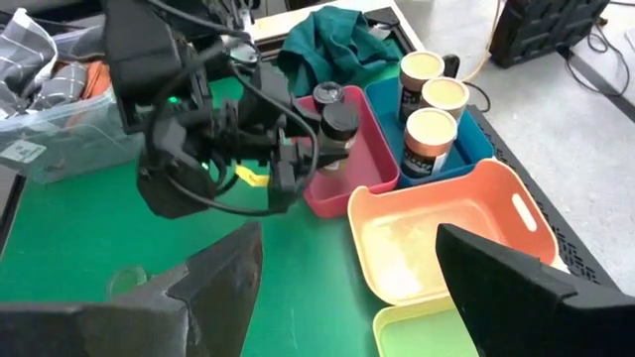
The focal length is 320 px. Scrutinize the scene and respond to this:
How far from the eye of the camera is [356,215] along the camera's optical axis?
0.401 metres

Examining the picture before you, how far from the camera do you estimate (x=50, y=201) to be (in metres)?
0.528

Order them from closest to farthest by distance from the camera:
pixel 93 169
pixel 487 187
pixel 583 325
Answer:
pixel 583 325, pixel 487 187, pixel 93 169

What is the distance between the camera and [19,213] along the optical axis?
523mm

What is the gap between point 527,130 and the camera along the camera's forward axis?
1.568 m

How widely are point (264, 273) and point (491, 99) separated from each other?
169.3 centimetres

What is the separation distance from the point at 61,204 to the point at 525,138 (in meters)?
1.750

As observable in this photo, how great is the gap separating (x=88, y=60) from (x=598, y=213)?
5.661 feet

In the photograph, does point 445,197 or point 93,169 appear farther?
point 93,169

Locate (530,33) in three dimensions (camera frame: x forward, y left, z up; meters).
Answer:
(1.643, -1.068, 0.754)

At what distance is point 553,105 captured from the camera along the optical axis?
163.6 cm

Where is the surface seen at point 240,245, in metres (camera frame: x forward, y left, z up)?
(0.085, 0.021, -0.017)

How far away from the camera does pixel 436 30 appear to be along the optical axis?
6.825ft

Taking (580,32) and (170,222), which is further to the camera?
(580,32)

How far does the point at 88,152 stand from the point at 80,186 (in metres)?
0.071

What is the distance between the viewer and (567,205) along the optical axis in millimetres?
1337

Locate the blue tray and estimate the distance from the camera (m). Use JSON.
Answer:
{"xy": [466, 149], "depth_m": 0.469}

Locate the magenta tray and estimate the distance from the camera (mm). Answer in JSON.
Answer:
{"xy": [372, 163], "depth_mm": 504}

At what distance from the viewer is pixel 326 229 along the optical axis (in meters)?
0.455
